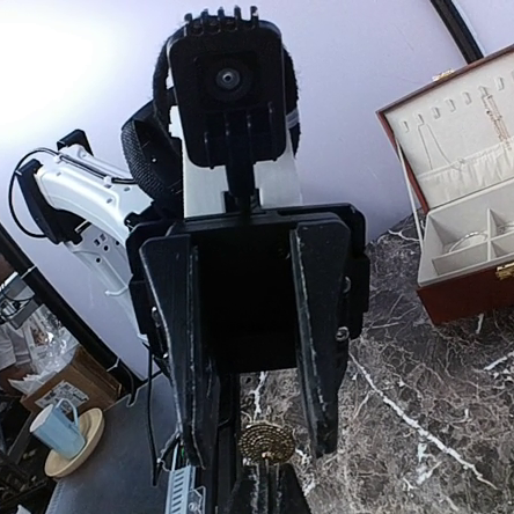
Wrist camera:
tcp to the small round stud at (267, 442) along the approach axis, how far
0.7 centimetres.
